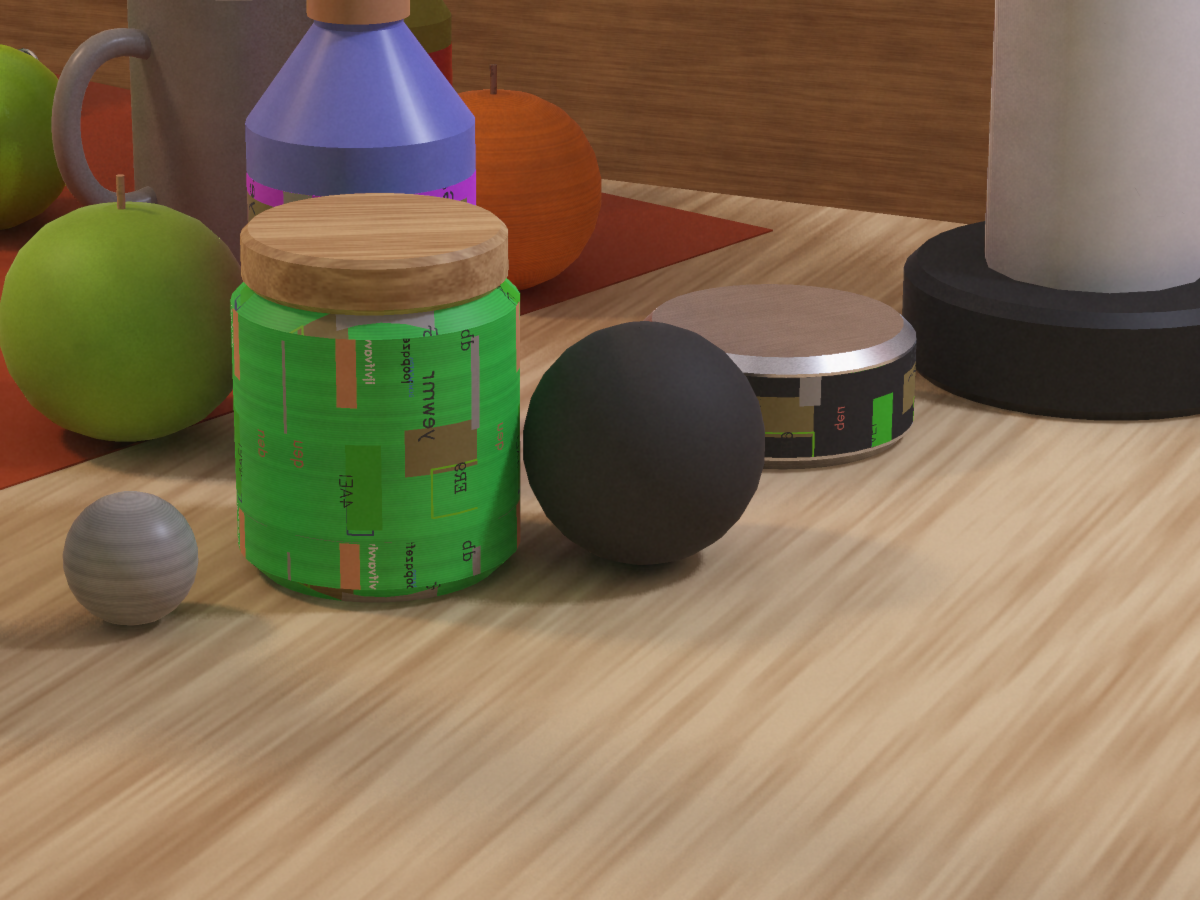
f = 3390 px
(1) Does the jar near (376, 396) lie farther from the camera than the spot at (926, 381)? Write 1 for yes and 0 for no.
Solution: 0
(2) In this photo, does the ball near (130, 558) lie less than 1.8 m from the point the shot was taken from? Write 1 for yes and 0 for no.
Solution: 1
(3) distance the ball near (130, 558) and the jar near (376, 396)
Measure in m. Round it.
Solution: 0.08 m
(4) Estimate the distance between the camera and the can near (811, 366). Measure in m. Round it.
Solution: 1.00 m
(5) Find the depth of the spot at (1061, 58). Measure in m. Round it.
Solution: 1.05 m
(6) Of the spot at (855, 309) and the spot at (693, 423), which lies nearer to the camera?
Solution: the spot at (693, 423)
